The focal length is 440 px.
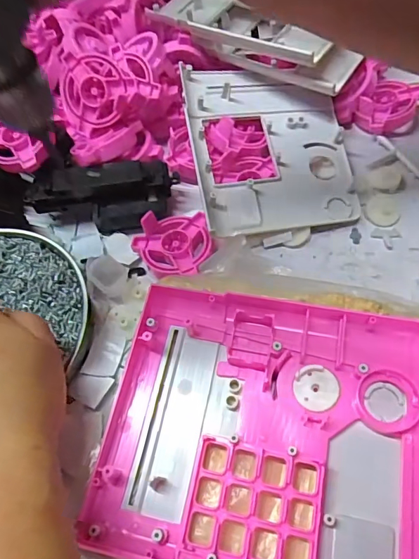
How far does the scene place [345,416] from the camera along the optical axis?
22.3 cm

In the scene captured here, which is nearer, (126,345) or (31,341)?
(31,341)

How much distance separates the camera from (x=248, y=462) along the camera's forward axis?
21.9 cm

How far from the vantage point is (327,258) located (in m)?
0.304

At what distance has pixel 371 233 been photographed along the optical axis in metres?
0.307

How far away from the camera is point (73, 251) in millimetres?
311

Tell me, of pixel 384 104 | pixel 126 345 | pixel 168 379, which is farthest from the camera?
pixel 384 104

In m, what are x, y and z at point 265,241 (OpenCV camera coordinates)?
(0.039, -0.026, 0.308)

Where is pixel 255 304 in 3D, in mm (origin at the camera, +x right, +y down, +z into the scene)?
(26, 14, 248)

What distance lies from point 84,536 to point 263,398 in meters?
0.104

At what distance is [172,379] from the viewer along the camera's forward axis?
0.796 feet

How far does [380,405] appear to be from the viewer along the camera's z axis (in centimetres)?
22.6

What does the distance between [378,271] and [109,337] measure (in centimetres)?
18.2

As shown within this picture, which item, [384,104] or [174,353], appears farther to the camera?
[384,104]

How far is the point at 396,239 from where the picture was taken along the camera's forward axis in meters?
0.304

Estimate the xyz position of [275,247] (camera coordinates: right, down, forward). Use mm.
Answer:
(46, -22, 308)

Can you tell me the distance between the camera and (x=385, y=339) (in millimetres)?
235

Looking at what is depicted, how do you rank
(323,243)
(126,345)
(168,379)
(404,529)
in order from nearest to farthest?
(404,529) → (168,379) → (126,345) → (323,243)

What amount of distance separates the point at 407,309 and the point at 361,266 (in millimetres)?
64

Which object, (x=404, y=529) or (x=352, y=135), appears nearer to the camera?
(x=404, y=529)

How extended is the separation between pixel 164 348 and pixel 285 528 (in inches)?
4.15

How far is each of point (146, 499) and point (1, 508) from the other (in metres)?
0.088

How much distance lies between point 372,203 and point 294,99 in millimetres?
104
